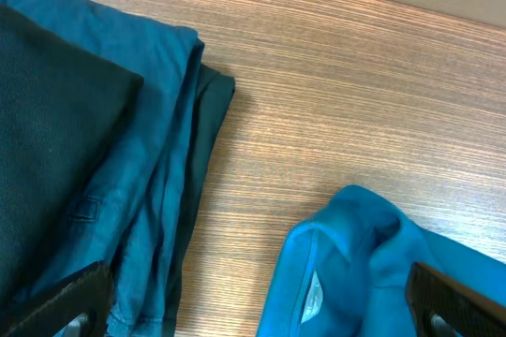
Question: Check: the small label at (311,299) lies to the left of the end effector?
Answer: No.

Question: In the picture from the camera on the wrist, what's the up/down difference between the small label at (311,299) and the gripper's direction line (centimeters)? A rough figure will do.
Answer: Down: 14 cm.

